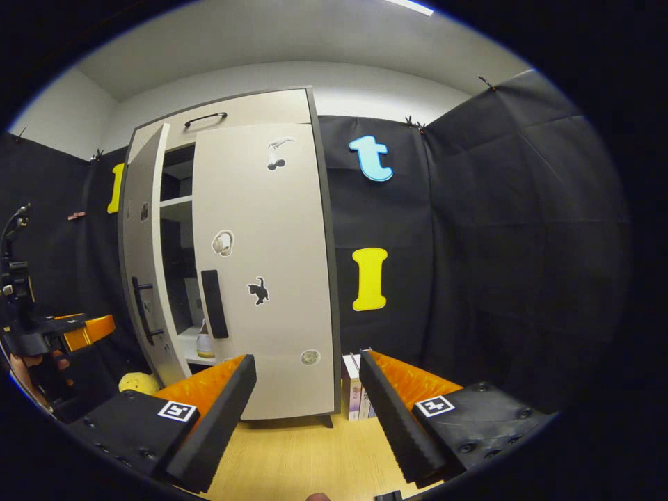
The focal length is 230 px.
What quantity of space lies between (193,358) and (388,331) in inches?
36.64

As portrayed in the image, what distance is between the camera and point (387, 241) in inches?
41.81

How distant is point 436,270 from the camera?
3.607ft

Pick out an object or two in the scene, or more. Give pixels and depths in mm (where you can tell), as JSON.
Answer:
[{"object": "pale shoe", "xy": [204, 344], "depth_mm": 482}, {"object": "shoe cabinet", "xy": [244, 118], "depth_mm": 417}, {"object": "wooden floor", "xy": [293, 452]}]

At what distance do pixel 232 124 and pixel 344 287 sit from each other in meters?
0.85

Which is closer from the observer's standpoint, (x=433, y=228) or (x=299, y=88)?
(x=299, y=88)

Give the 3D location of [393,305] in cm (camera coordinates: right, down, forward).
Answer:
(30.8, 30.8, 107.6)

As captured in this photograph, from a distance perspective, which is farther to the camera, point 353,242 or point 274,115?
point 353,242

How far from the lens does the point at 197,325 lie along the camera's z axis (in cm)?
67.9

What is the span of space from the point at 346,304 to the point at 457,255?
1.970ft

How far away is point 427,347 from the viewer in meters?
1.11

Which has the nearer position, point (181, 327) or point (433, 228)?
point (181, 327)

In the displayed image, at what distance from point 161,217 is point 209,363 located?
514mm

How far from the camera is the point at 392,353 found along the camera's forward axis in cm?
108.8

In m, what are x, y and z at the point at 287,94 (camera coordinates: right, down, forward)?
(-0.100, -0.457, 0.435)

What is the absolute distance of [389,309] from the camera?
3.516 ft

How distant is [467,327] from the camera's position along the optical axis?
2.803 ft

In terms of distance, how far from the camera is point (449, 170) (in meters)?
0.95
